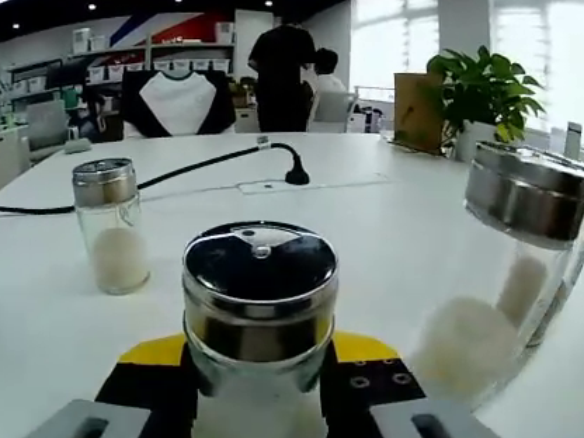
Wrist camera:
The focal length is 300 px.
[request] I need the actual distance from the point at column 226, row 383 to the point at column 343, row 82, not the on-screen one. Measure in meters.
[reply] Straight line: 4.531 meters.
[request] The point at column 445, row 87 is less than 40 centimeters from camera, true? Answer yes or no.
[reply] No
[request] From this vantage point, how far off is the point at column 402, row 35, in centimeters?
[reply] Somewhere near 279.2 centimeters.
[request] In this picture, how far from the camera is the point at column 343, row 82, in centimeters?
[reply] About 402.3 centimeters from the camera.
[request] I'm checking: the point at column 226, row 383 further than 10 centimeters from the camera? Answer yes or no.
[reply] No
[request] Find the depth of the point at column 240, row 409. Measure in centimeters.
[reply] Close to 7.9 centimeters.
